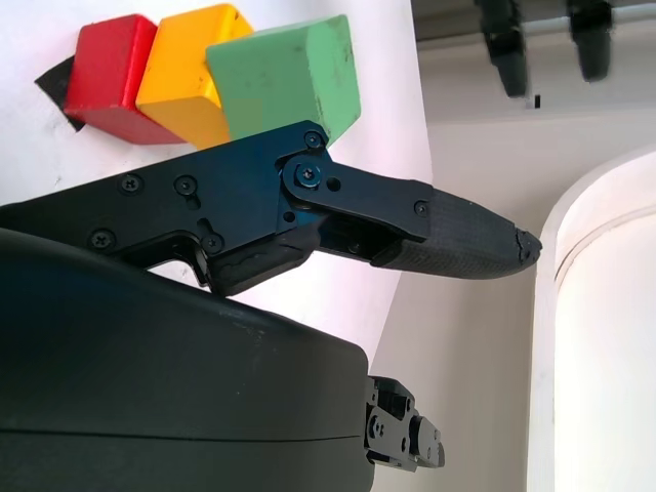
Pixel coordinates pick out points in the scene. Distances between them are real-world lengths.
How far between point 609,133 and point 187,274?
141.1cm

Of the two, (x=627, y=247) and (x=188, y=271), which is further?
(x=627, y=247)

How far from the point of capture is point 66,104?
21.2 cm

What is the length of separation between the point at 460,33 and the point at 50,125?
158.2 centimetres

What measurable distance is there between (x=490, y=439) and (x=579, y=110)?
1.137m

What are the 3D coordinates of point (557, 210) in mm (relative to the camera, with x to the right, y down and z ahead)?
(492, -82, 893)

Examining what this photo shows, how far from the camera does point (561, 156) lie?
125.7cm

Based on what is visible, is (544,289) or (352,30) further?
(544,289)

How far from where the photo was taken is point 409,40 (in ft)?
2.391

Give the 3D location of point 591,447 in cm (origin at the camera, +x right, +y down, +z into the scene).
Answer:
(47.6, 37.2, 74.3)

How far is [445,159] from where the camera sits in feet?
4.543

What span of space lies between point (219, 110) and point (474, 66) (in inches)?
64.11

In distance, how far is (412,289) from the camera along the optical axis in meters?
1.097

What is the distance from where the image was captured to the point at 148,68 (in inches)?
7.83

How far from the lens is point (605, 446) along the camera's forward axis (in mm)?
739

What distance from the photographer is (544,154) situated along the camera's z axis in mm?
1282

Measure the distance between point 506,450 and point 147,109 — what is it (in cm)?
88.6

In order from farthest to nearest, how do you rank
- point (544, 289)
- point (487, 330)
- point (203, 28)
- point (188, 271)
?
point (487, 330) > point (544, 289) > point (188, 271) > point (203, 28)

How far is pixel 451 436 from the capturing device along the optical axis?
84.7cm

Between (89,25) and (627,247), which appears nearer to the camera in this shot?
(89,25)

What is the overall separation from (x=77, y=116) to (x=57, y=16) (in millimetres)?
49

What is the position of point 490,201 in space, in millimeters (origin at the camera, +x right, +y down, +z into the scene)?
(469, -140, 1225)

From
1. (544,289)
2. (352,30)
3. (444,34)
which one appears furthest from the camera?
(444,34)
